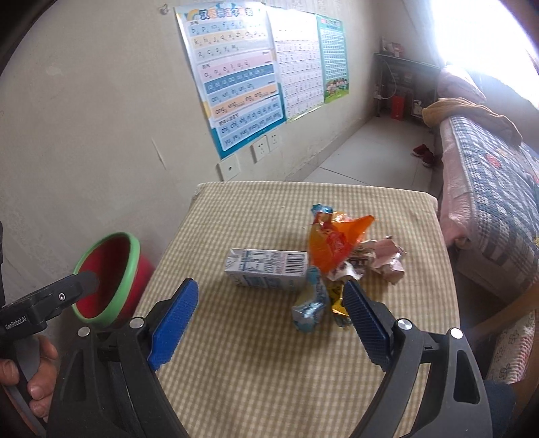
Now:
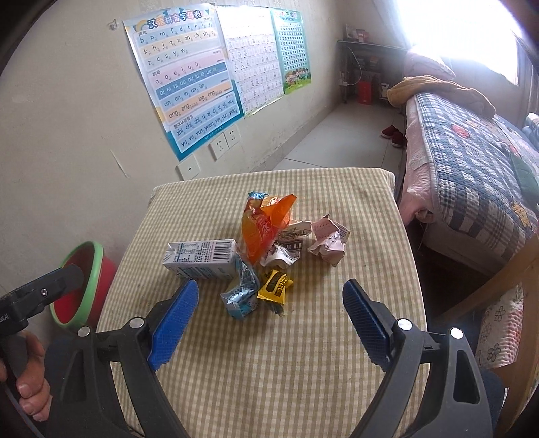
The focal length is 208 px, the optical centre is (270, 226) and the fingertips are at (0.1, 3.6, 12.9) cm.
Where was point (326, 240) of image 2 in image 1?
[390, 260]
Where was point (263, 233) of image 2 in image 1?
[335, 249]
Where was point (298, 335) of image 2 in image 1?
[359, 348]
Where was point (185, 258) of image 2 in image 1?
[253, 267]
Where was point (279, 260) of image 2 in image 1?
[349, 277]
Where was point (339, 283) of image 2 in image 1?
[395, 300]
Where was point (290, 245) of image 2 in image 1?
[354, 262]
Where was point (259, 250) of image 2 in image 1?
[329, 265]
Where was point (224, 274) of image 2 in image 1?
[290, 286]
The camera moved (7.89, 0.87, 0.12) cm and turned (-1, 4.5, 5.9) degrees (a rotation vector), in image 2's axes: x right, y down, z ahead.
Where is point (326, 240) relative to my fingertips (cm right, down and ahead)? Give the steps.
Same point in image 1: (390, 260)
Lens distortion: too large to triangulate
Depth ≈ 26.5 cm
Right of the camera ≈ 7.4 cm
Down from the camera ≈ 1.8 cm
From the fingertips = (right, down, depth) − fingertips = (7.4, 1.8, 26.5) − (0.1, 3.6, 12.9) = (7.3, -1.8, 13.6) cm
Is that point where the fingertips would close? no
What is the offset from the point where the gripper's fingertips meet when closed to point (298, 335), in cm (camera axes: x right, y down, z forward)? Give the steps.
Same point in image 1: (359, 348)
Lens distortion: too large to triangulate
Depth ≈ 22.9 cm
Right of the camera ≈ 3.6 cm
Down from the camera ≈ 13.4 cm
From the fingertips = (right, down, depth) − fingertips = (3.6, 13.4, 22.9) − (0.1, 3.6, 12.9) = (3.5, 9.8, 10.0) cm
Is that point where the fingertips would close? no
